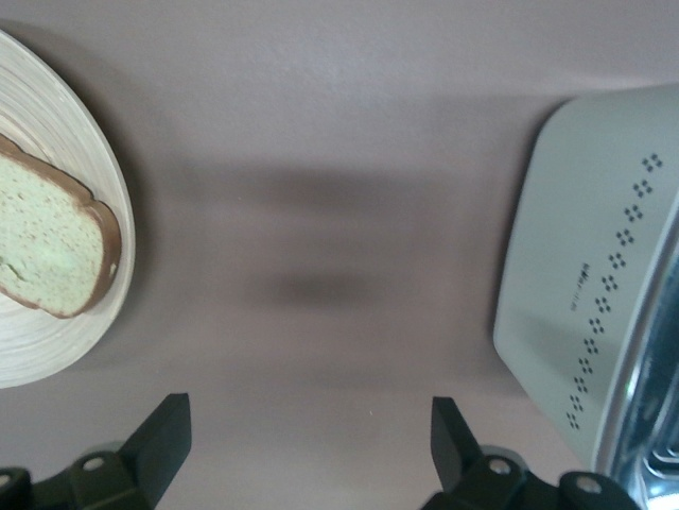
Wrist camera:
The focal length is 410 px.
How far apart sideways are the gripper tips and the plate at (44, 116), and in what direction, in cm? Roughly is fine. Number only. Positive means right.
-21
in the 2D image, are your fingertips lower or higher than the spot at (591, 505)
higher
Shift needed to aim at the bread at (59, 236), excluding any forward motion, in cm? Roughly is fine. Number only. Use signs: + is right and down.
[-20, -6]
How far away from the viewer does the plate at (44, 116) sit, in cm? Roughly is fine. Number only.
30
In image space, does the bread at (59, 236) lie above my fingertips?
yes
